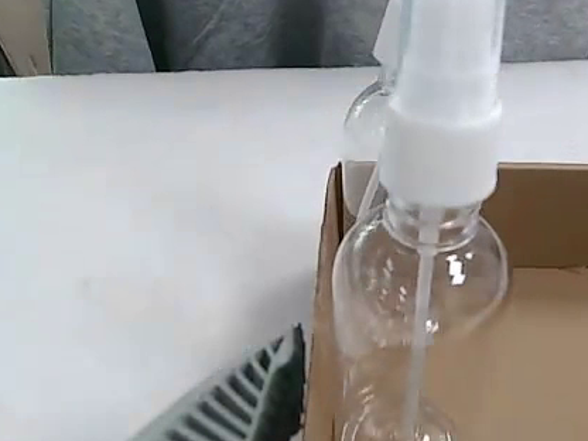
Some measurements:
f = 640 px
Input: Of the spot at (6, 113) and the spot at (191, 187), is the latter farther from the camera? True or false?
Output: false
Input: Could you check which is nearer to the camera, the spot at (144, 235) or the spot at (417, 427)?
Output: That's the spot at (417, 427).
Input: In this image, is the spot at (119, 249) over 40 centimeters away from the camera? True or false?
Output: false
Input: In this photo, does the spot at (542, 407) lie less than 10 centimeters from the point the shot was taken from? True or false?
Output: false
Input: How far does the spot at (563, 166) lie from the point of view of this shot?
Output: Looks like 22.4 centimeters.
